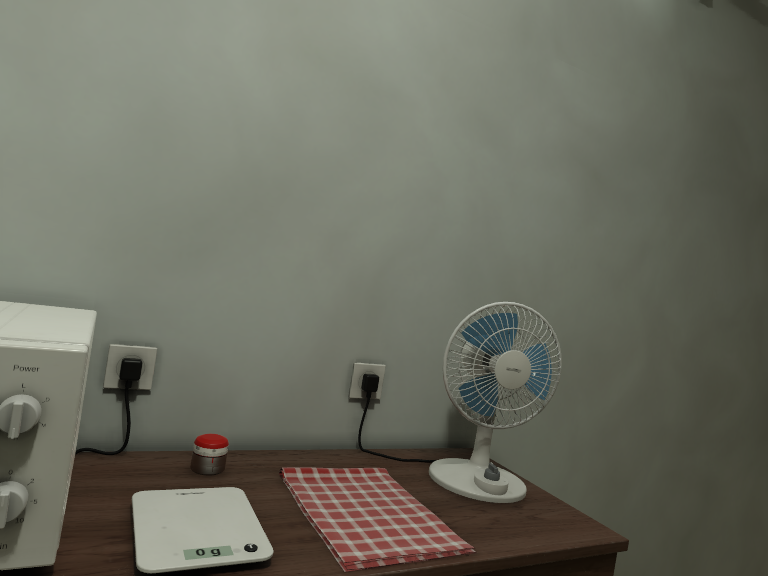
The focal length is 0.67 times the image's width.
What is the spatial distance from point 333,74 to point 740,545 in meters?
2.327

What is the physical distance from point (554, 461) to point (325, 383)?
2.606 feet

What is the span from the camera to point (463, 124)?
1308 mm

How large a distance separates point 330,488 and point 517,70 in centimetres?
111.8

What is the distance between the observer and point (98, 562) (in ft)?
2.126

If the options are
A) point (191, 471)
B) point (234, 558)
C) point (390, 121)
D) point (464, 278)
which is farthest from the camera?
point (464, 278)

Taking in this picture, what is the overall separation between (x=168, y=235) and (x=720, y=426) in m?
2.004

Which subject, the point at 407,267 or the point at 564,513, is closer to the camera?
the point at 564,513

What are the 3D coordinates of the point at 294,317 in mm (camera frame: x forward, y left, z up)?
(1149, 197, -65)

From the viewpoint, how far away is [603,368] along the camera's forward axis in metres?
1.620

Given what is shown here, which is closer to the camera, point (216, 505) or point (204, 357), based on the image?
point (216, 505)

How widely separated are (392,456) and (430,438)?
0.160 meters

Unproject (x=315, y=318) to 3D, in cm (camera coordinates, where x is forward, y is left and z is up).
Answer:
(117.2, 15.4, -6.8)

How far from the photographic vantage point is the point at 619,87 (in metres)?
1.548

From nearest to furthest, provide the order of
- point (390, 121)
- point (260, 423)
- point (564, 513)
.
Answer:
point (564, 513)
point (260, 423)
point (390, 121)

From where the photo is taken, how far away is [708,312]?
6.054ft

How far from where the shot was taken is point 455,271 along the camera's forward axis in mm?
1335

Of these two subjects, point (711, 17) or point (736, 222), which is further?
point (736, 222)

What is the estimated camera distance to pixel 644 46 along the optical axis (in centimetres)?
158.1

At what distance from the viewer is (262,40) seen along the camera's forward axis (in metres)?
1.067

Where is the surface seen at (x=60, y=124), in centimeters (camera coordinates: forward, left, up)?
(92.2, 57.0, 28.8)

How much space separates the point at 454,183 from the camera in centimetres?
131.1

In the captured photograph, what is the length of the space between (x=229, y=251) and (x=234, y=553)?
587mm
